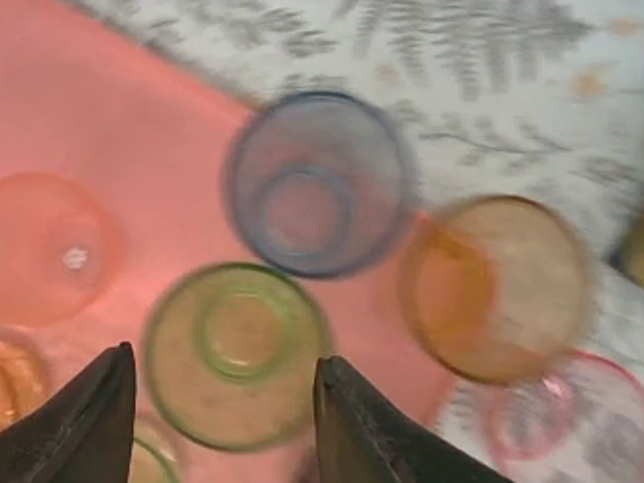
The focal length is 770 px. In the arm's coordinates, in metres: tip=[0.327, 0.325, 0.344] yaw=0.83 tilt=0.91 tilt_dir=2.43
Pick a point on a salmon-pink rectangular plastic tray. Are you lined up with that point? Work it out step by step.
Salmon-pink rectangular plastic tray: pixel (26, 87)
Where the gripper would land, going straight down: (247, 333)
Gap right in the picture ≈ -0.142 m
Gap up in the picture ≈ 0.148 m
Picture right, in the arm's axes = (cos(yaw), sin(yaw)) = (cos(0.83), sin(0.83)) = (0.675, 0.738)
Picture up, in the arm's axes = (-sin(yaw), cos(yaw)) = (-0.738, 0.675)
Move = gap right × picture right + gap up × picture up = -0.142 × (0.675, 0.738) + 0.148 × (-0.738, 0.675) = (-0.205, -0.005) m
Goal = tip + move = (0.327, 0.325) + (-0.205, -0.005) = (0.122, 0.320) m
Distance to move = √((-0.205)² + (-0.005)²) = 0.205 m
Lined up (within 0.02 m)? 0.205 ≥ 0.02, so no
